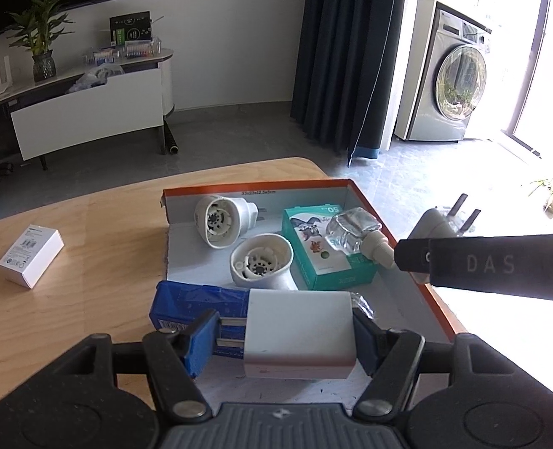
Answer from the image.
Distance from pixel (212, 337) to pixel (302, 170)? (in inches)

15.6 inches

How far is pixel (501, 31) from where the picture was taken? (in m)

1.362 meters

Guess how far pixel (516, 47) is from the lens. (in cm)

146.7 centimeters

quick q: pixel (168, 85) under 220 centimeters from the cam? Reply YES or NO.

YES

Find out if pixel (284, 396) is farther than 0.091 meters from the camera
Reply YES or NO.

YES

